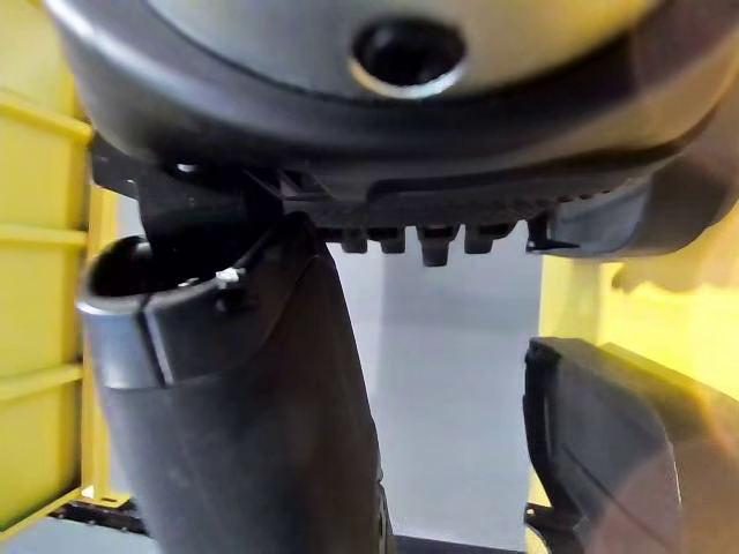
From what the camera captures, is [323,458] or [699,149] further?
[699,149]

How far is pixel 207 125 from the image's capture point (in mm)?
53

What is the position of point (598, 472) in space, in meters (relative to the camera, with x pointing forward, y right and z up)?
(0.179, 0.112, -0.097)

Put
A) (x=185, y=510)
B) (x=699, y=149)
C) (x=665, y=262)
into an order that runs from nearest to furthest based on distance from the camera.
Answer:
1. (x=185, y=510)
2. (x=699, y=149)
3. (x=665, y=262)

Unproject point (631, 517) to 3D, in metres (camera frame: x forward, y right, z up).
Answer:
(0.151, 0.109, -0.102)

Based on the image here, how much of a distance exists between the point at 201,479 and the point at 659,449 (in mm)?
165

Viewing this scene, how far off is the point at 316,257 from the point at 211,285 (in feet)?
0.081

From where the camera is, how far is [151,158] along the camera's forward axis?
0.062 metres

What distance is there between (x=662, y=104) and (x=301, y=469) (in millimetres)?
84

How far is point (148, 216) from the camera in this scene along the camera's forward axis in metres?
0.065

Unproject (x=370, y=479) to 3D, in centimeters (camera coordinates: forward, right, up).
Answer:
(8.4, -0.2, -4.7)

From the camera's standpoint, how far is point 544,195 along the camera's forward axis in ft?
0.221

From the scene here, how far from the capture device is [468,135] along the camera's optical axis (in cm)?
5.4

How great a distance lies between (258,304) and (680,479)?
16.6cm

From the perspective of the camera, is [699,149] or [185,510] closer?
[185,510]

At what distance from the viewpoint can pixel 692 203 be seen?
0.487 ft

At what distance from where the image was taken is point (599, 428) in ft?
0.591

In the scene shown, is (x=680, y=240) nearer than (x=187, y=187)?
No

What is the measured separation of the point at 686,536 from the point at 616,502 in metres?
0.039

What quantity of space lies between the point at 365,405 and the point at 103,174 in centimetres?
7.3

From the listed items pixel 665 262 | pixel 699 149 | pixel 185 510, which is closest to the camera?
pixel 185 510

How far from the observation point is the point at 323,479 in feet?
0.223

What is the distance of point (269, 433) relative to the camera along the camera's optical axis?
58 mm
